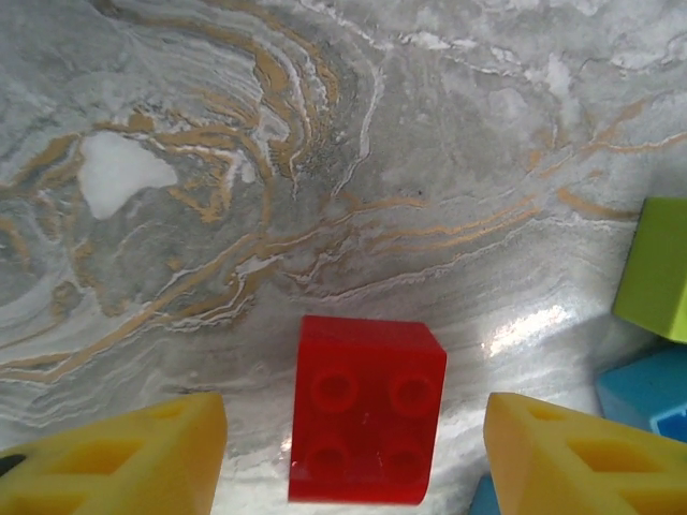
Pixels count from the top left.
Query: How much distance separates the camera from pixel (359, 486)?
A) 4 cm
B) 2 cm
C) 9 cm
Result: C
Query: How far is pixel (546, 98) away from pixel (199, 341)?
A) 10 cm
B) 85 cm
C) 42 cm
D) 21 cm
Result: A
Query: distance camera pixel (509, 235)
A) 22 cm
B) 10 cm
Result: B
Query: Compute the norm of the vector from pixel (652, 157) to pixel (521, 371).
A) 6 cm
B) 4 cm
C) 1 cm
D) 2 cm
Result: A
